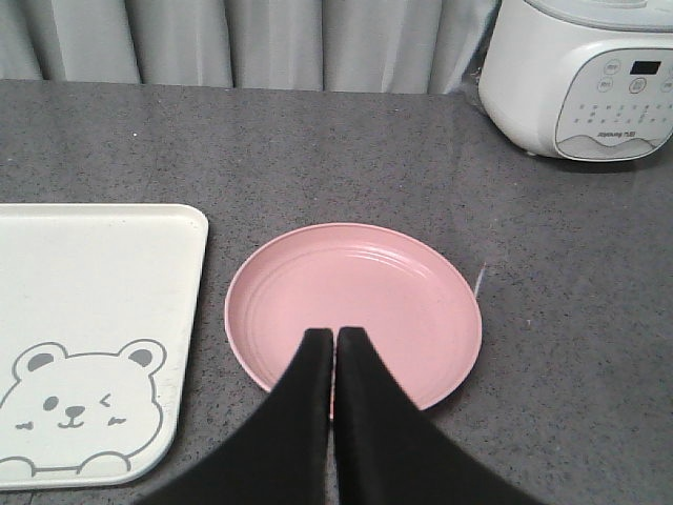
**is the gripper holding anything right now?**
no, it doesn't look like it's holding anything.

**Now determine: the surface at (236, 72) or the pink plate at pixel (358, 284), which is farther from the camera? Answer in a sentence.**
The surface at (236, 72) is farther.

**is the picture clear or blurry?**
pretty clear and evenly lit

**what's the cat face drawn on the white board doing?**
it's a bear face, and it's winking

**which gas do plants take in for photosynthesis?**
carbon dioxide

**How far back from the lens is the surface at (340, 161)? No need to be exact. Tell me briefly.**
About 0.62 m.

